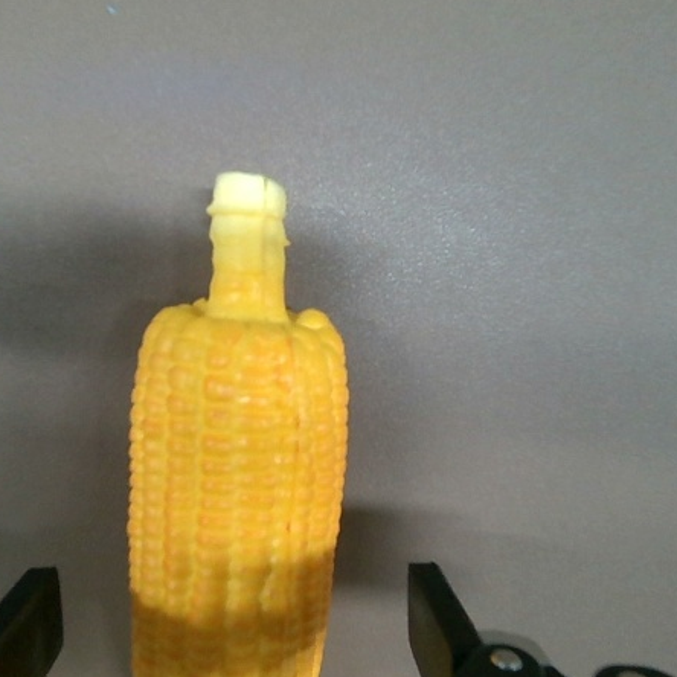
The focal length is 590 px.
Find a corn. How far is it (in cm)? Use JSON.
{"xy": [238, 394], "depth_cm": 11.5}
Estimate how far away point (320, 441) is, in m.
0.121
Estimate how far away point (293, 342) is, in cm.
12.1
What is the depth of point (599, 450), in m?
0.164
